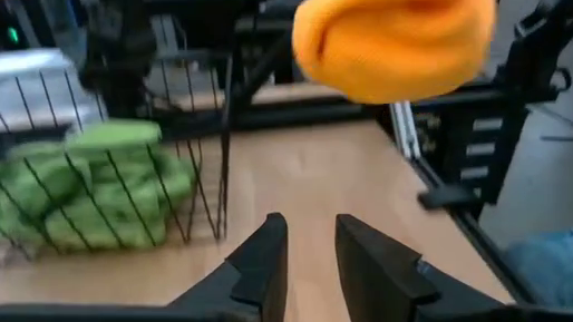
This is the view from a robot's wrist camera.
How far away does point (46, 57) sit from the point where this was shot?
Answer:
around 80 inches
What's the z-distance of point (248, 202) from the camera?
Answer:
around 15 inches
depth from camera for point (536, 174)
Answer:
around 66 inches
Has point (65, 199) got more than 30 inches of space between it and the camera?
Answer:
nope
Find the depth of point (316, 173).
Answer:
around 17 inches
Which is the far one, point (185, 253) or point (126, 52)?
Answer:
point (126, 52)
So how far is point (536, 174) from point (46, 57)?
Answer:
around 103 inches
